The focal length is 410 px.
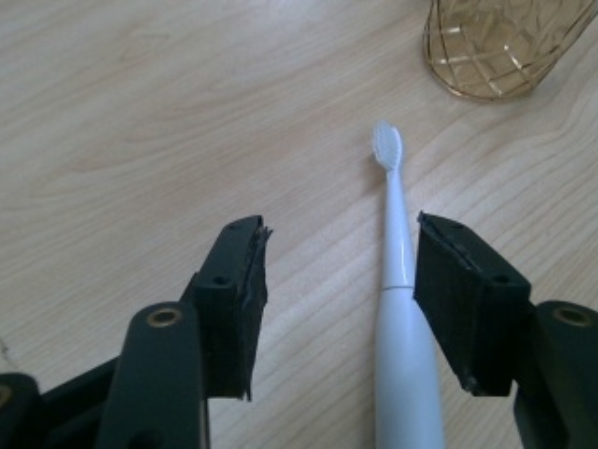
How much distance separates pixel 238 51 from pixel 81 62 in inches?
3.59

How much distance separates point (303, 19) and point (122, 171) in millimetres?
139

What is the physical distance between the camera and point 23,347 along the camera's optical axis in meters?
0.176

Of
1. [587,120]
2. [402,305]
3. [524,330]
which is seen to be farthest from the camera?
[587,120]

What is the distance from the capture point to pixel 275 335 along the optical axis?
0.176 meters

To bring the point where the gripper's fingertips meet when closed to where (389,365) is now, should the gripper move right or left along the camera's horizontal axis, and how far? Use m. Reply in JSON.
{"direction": "right", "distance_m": 0.025}

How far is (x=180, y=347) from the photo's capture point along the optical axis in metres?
0.062

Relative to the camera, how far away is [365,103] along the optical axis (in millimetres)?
222

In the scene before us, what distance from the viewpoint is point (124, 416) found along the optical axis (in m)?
0.050

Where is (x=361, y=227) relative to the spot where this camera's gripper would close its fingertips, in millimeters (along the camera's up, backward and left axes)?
(6, -81, -20)

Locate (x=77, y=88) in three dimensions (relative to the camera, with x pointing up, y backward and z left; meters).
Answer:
(0.076, -0.227, 0.125)

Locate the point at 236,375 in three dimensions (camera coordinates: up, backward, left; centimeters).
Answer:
(-2.8, -7.7, 1.2)

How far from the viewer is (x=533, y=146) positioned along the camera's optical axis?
0.211m

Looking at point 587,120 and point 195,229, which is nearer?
point 195,229

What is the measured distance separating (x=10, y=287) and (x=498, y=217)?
0.760 feet

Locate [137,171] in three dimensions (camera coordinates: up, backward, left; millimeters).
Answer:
(27, -207, 83)

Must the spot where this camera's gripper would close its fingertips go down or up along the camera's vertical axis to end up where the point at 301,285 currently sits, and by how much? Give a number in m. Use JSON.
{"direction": "down", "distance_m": 0.020}

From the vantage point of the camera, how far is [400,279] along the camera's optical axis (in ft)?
0.565

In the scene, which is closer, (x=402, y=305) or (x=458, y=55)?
(x=402, y=305)

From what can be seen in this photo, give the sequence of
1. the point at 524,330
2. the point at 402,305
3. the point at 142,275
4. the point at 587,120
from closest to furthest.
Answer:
the point at 524,330 → the point at 402,305 → the point at 142,275 → the point at 587,120

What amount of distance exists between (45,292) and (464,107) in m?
0.229

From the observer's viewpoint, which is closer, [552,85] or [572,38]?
[572,38]

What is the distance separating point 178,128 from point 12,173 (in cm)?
8.7

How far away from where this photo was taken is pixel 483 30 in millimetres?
189

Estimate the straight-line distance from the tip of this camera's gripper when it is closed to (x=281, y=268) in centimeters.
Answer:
7.7

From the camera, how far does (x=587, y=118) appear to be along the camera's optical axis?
0.711ft

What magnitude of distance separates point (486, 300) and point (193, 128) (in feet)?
0.597
